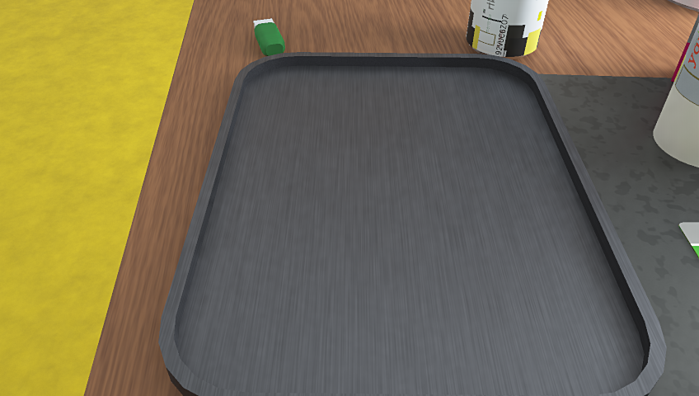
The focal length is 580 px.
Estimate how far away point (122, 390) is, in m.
0.258
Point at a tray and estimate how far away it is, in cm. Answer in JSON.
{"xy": [402, 241], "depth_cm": 32.1}
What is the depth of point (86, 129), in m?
1.453
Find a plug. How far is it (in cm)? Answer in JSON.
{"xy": [269, 37], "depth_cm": 48.4}
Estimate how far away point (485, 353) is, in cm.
26.7
